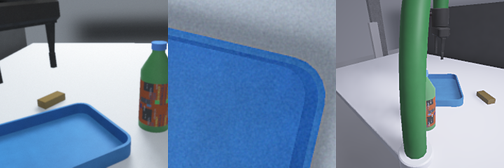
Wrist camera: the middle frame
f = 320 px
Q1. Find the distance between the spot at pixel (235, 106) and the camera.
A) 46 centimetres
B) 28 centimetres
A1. B)

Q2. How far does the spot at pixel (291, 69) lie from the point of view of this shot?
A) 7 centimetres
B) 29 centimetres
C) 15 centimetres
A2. B)

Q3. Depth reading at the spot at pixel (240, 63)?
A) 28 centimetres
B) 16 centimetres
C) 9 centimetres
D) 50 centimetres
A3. A)

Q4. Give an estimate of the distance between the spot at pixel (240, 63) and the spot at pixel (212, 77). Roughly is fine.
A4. 3 centimetres

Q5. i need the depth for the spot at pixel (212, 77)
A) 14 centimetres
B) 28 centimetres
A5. B)

